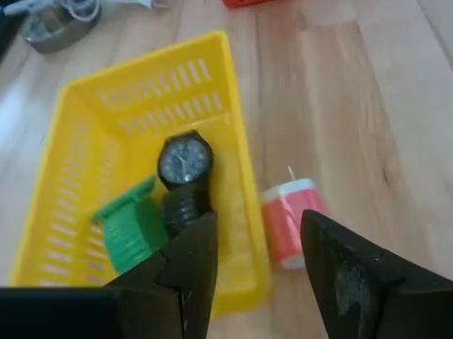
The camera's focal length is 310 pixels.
**Which side of the pink-and-white cylinder located at column 290, row 223, right or left, should a spoon go if it must sit between the pink-and-white cylinder located at column 290, row 223 and the black watch located at column 183, row 162 in the picture?**
Left

**Relative to the black watch located at column 183, row 162, which way, left or right in the camera view, is the gripper's sideways misalignment?**
Right

